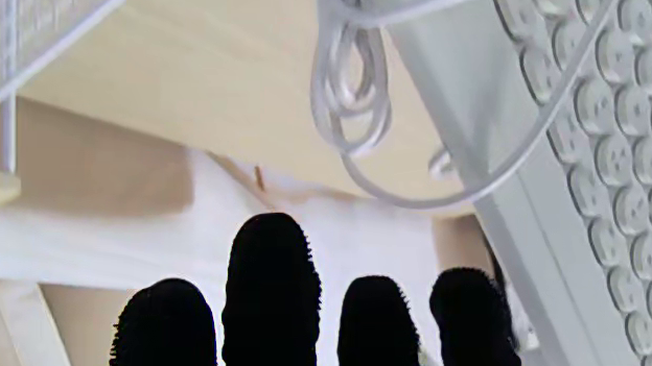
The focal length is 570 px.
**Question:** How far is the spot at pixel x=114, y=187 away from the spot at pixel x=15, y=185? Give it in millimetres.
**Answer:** 345 mm.

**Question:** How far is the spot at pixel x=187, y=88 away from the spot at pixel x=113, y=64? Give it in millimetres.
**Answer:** 66 mm.

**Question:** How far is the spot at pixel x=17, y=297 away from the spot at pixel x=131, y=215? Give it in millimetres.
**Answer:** 141 mm.

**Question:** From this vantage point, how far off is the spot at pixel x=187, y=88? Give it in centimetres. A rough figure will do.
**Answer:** 58 cm.

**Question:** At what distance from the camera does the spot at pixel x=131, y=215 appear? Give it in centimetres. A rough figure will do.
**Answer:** 62 cm.

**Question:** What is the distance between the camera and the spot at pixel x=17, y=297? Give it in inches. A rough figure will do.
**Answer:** 20 in.

